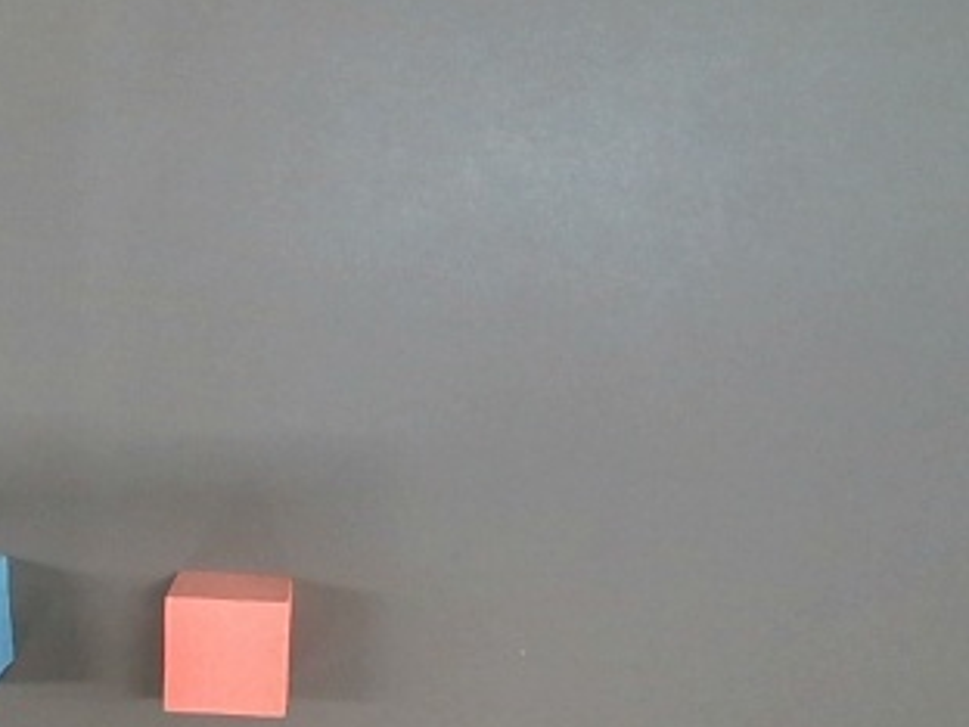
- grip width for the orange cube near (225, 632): 60 mm
